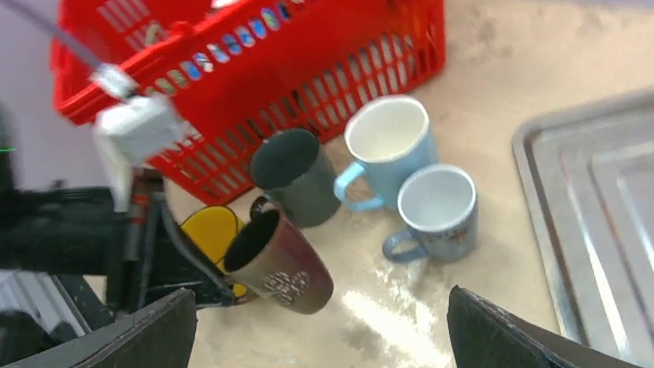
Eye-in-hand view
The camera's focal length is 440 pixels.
If someone crossed the mug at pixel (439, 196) over to the gripper's opposite side, would it move left or right as seen by the camera?
left

Which side of the mug do I put my fingers on to slide it closer to the gripper, right or left, in the camera view?
right

